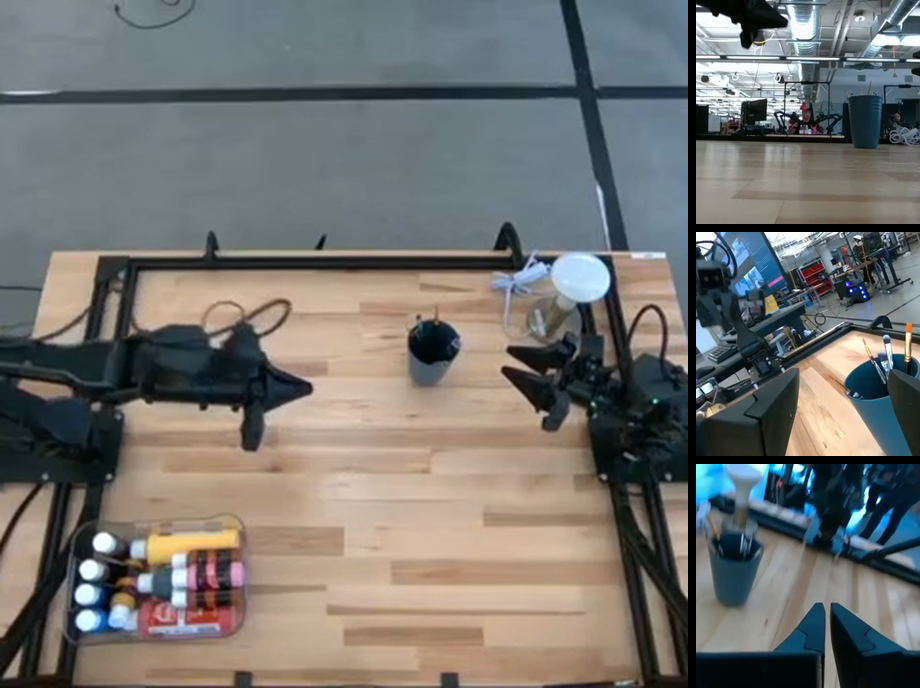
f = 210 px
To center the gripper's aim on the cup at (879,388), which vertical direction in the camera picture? Down
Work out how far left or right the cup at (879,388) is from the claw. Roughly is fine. 61 millimeters to the right
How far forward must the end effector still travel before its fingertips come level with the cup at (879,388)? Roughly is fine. Around 137 millimeters
